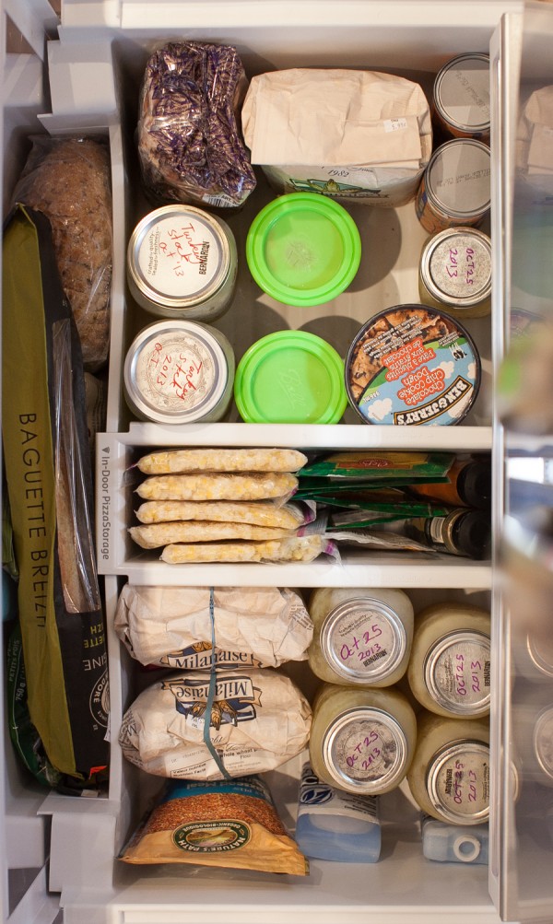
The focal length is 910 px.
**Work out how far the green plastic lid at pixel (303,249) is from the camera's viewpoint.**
about 30.4 in

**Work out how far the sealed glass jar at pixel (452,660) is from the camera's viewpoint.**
about 29.1 in

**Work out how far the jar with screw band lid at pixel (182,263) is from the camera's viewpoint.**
about 29.0 in

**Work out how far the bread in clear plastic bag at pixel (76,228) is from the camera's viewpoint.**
about 28.9 in

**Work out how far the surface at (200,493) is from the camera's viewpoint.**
about 28.0 in

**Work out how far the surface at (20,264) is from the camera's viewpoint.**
about 27.4 in

